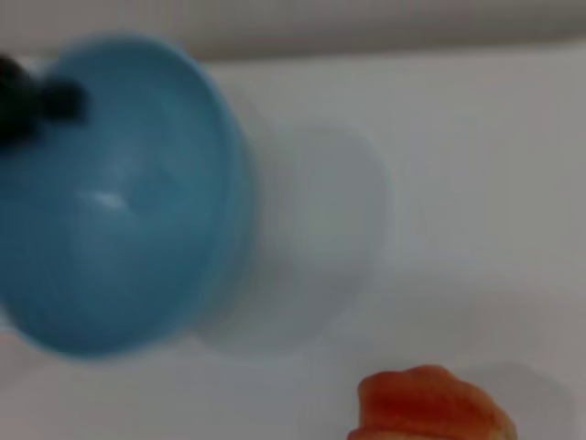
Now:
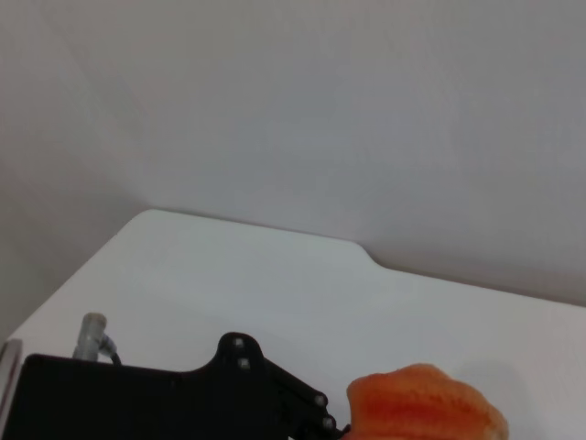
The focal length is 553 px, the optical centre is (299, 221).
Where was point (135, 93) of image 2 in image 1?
out of view
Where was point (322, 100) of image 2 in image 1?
out of view
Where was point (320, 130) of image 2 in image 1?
out of view
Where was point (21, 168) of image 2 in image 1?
out of view
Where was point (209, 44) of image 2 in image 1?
out of view
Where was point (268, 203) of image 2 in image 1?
[70, 30]
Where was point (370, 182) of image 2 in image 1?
out of view
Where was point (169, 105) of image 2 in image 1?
out of view
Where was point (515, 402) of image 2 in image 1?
[301, 161]
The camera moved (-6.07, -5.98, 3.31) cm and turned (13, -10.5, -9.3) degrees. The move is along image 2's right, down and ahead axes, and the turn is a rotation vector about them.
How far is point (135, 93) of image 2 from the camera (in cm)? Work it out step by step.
Same point in image 1: out of view, so can't triangulate
Depth by eye ≈ 53.1 cm
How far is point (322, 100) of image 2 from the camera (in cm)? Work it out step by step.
Same point in image 1: out of view, so can't triangulate
Depth by eye ≈ 40.4 cm
